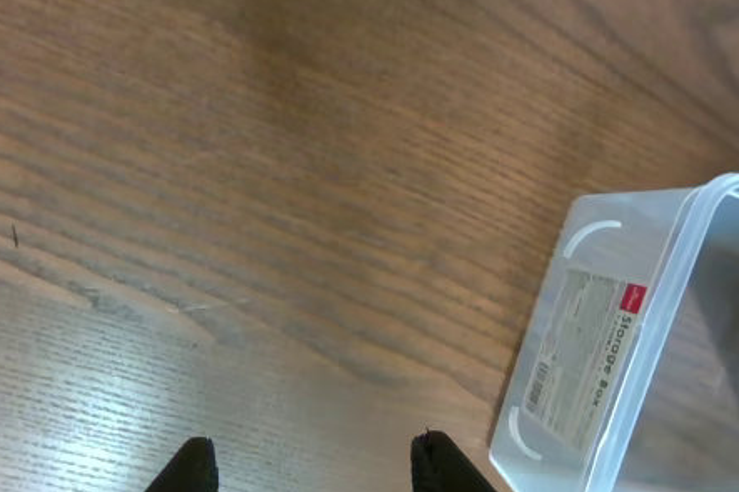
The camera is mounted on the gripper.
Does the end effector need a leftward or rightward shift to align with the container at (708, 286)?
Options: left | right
right
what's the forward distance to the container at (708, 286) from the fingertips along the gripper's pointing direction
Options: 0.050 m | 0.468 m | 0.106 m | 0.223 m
0.223 m
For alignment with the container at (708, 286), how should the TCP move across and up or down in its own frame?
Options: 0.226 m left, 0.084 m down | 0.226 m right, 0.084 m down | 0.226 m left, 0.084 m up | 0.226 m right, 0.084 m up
0.226 m right, 0.084 m down
